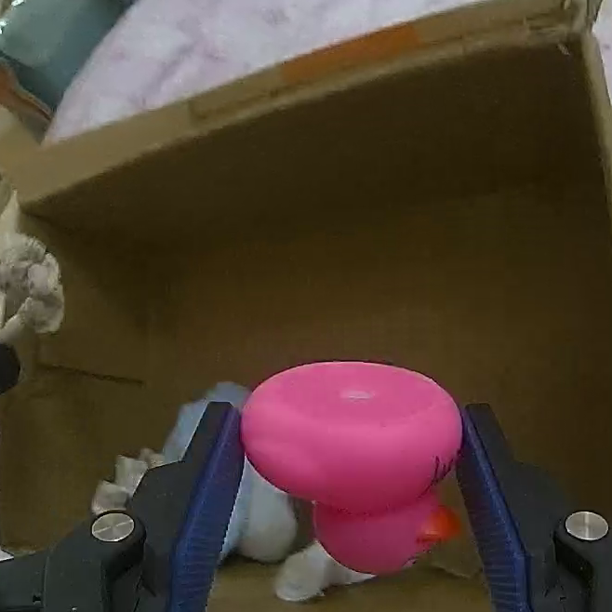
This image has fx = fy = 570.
Prompt: Would the box at column 410, row 194 be right of centre in a horizontally flipped copy of this image?
Response: No

Prompt: Would tapping the box at column 410, row 194 from the right move it closer to the middle of the image?
Response: Yes

